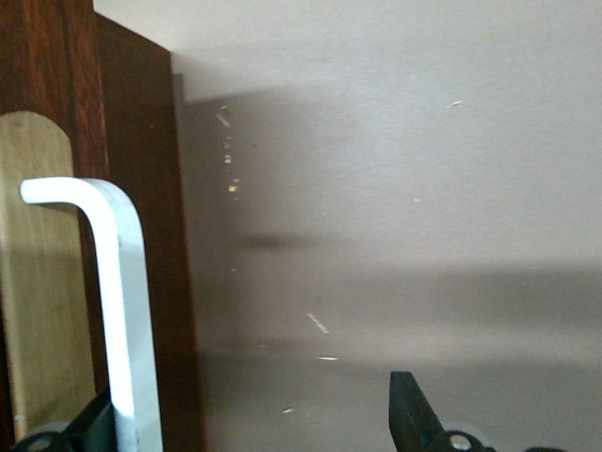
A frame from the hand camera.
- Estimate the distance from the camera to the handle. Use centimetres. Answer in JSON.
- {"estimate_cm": 11.9}
